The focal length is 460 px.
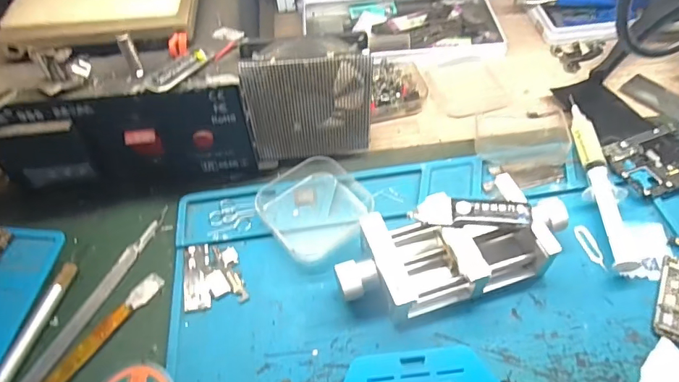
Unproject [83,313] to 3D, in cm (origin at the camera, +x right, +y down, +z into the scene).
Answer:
(-15.0, 7.2, 26.8)

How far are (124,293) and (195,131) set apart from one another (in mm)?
107

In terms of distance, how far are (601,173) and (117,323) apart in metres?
0.31

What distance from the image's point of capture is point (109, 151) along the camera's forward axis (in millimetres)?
285

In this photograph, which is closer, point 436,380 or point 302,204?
point 436,380

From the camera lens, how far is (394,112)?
0.36 metres

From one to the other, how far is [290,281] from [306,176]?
0.257 feet

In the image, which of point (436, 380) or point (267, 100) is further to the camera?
point (267, 100)

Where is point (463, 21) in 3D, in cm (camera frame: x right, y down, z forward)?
(11.7, -16.0, 42.8)

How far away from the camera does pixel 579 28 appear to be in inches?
16.20

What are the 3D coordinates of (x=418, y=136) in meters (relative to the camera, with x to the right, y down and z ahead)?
(0.060, -0.042, 0.350)

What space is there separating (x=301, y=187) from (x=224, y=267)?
0.07 meters

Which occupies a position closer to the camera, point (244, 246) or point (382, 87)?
point (244, 246)

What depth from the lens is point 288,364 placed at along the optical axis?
0.806 feet

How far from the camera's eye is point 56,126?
0.860 feet

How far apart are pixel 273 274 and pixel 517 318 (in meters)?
0.14

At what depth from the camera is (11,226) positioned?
0.30m

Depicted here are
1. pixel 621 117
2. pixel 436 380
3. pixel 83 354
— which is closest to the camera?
pixel 436 380

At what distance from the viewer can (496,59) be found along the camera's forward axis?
393mm

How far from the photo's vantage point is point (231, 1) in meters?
0.31

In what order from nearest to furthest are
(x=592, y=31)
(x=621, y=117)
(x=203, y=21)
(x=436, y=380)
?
(x=436, y=380)
(x=203, y=21)
(x=621, y=117)
(x=592, y=31)

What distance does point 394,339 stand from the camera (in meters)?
0.25

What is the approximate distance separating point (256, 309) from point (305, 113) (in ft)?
0.42
